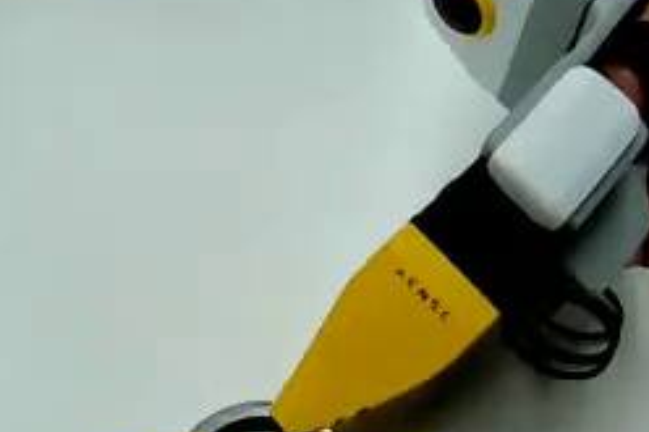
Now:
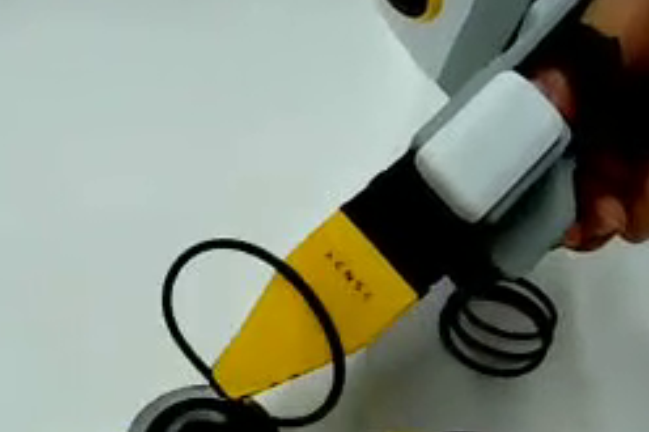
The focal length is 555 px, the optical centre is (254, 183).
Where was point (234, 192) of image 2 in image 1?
[276, 180]
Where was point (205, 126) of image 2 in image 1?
[241, 109]
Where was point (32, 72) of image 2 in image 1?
[55, 54]
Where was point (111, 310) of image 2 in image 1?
[148, 313]
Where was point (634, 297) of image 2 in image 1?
out of view
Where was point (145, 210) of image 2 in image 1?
[181, 201]
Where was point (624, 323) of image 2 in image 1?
out of view
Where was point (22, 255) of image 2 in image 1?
[49, 252]
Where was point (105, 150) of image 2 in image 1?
[136, 136]
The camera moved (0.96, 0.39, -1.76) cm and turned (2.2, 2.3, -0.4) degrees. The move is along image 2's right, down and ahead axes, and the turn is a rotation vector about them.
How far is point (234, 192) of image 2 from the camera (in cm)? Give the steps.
In image 1: (276, 180)
Lens distortion: small
Corrected for the turn = (276, 180) rotated by (-2.2, -2.3, 0.4) degrees = (254, 201)
Disparity in x = 254 - 234 = 20 px
Pixels from centre = 254 - 254 = 0 px
Depth = (focal length * move right - pixels from centre * move ahead) / disparity = (555 * 0.96 - 0 * (-1.76)) / 20 = (532.8 - 0) / 20 = 532.8 / 20 = 26.6 cm
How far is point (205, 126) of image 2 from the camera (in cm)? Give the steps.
In image 1: (241, 109)
Lens distortion: small
Corrected for the turn = (241, 109) rotated by (-2.2, -2.3, 0.4) degrees = (219, 130)
Disparity in x = 219 - 205 = 14 px
Pixels from centre = 219 - 254 = -35 px
Depth = (focal length * move right - pixels from centre * move ahead) / disparity = (555 * 0.96 - (-35) * (-1.76)) / 14 = (532.8 - 61.6) / 14 = 471.2 / 14 = 33.7 cm
